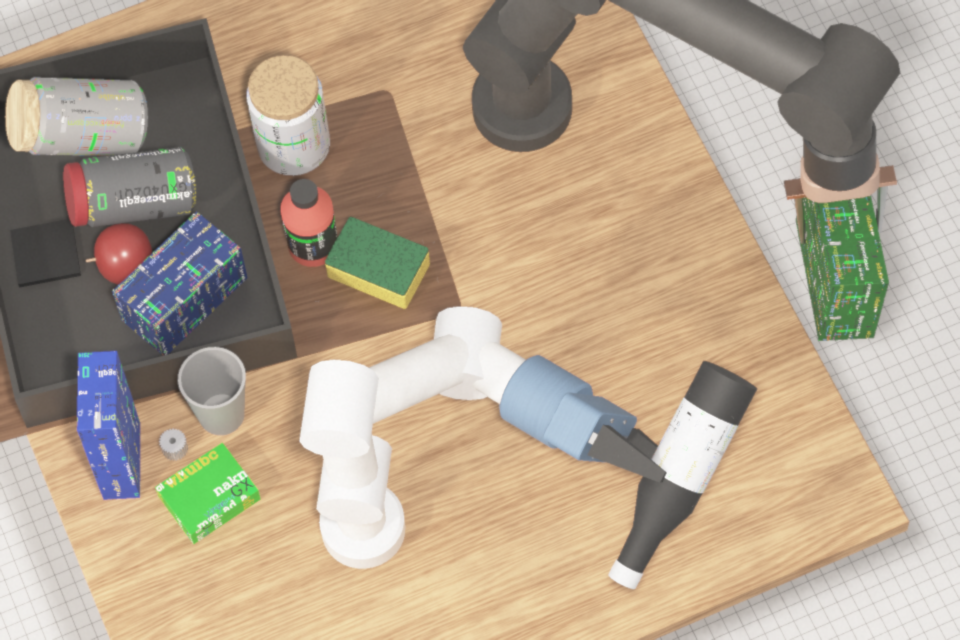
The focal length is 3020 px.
**Question:** Give me the depth of the tile at pixel (45, 253). Measure in cm. Format: JSON
**Answer:** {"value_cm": 332}

**Question:** Estimate the distance from the camera to the box at pixel (109, 425). Measure in cm. Format: JSON
**Answer:** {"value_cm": 304}

**Question:** Work out how far the sponge at pixel (377, 262) is from point (938, 24). Measure in cm. Format: JSON
**Answer:** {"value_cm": 129}

